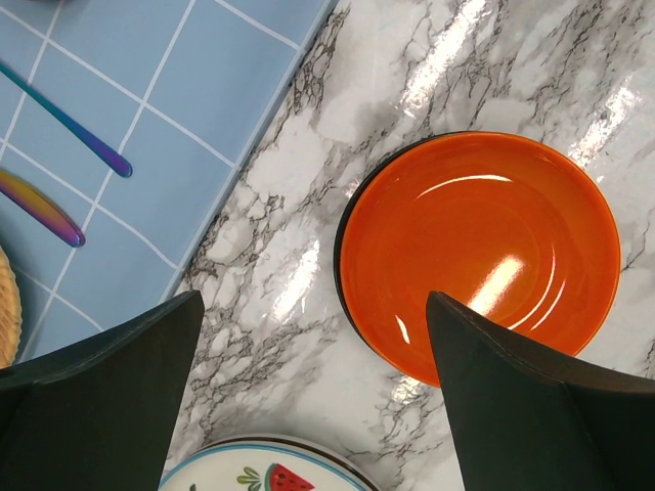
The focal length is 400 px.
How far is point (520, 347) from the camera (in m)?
0.09
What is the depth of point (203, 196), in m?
0.27
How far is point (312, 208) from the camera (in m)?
0.27
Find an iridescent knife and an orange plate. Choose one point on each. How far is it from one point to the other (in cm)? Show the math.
Iridescent knife: at (14, 188), depth ≈ 29.3 cm
Orange plate: at (487, 219), depth ≈ 23.4 cm
Gap in the image plane ≈ 32.6 cm
Depth gap = 29.3 - 23.4 = 5.9 cm
Straight-line distance = √(gap in the image plane² + depth gap²) = √(32.6² + 5.9²) = 33.1 cm
